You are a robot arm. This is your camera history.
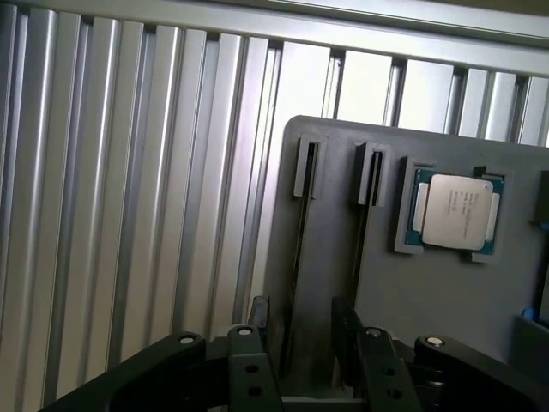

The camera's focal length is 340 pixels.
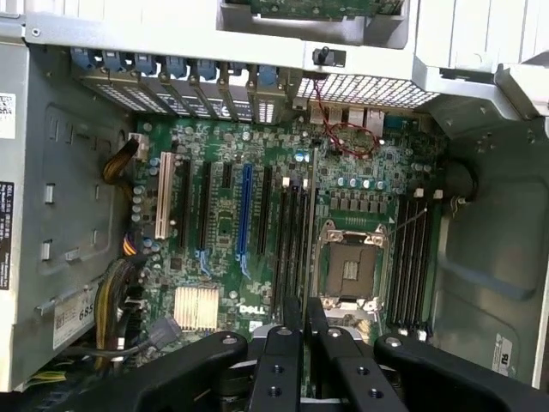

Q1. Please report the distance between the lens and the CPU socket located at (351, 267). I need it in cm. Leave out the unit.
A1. 36.0

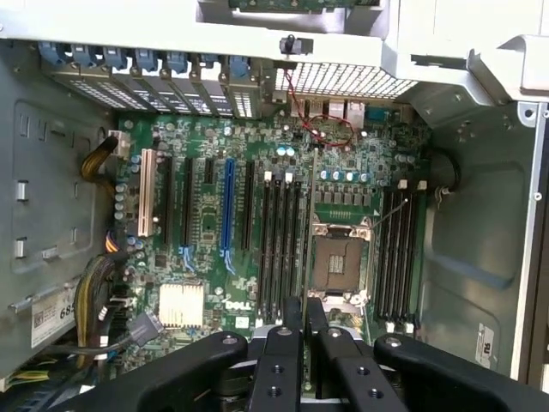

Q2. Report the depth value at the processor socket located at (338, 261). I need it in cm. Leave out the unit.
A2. 35.8

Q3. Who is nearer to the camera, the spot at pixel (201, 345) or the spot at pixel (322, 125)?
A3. spot at pixel (201, 345)

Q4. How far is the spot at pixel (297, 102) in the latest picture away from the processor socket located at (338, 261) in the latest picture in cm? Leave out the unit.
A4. 16.8

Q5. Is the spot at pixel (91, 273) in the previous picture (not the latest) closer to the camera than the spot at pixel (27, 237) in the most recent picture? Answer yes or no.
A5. no

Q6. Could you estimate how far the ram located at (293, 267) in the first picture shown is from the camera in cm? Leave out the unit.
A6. 21.4

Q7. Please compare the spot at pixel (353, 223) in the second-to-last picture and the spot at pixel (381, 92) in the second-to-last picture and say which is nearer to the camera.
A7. spot at pixel (381, 92) in the second-to-last picture

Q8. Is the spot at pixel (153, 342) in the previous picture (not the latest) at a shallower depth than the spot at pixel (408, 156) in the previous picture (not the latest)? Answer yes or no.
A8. yes

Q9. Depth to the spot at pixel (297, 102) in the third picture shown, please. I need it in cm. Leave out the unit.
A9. 33.0

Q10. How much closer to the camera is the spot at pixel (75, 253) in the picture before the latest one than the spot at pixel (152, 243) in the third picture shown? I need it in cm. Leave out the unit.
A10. 8.5

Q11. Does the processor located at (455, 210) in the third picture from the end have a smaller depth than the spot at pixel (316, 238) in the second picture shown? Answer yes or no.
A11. yes

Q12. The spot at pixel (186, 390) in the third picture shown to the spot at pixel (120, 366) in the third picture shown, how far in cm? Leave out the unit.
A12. 31.8

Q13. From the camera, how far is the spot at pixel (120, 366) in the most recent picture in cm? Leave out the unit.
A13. 35.0

